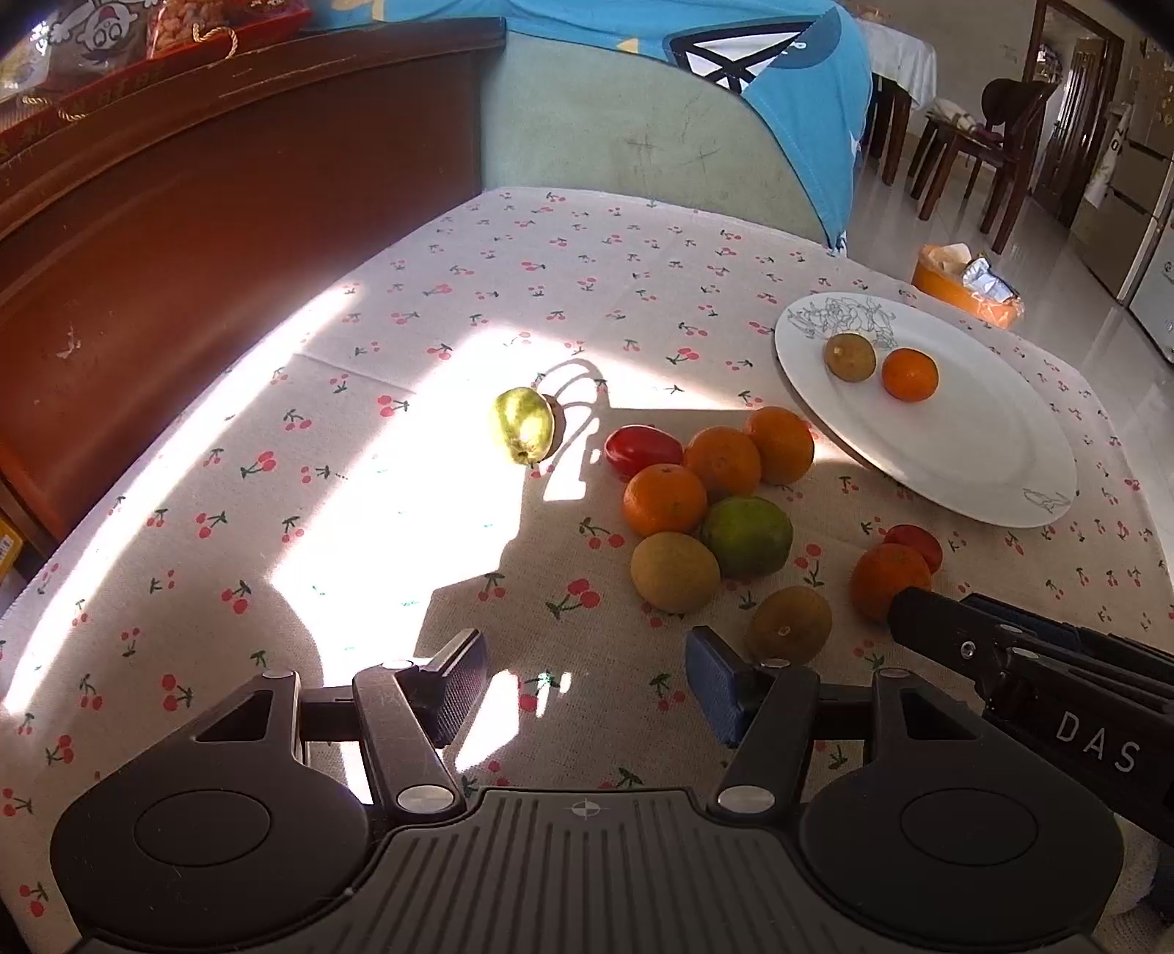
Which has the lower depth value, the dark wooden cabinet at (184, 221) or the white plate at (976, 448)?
the dark wooden cabinet

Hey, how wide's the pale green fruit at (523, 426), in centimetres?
~2.3 centimetres

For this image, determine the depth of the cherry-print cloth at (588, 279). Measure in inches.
~13.1 inches

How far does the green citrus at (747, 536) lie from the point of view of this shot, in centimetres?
~18.3 centimetres

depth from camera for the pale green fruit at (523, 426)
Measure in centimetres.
~21.4 centimetres

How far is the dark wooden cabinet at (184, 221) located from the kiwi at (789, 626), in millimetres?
~330 millimetres

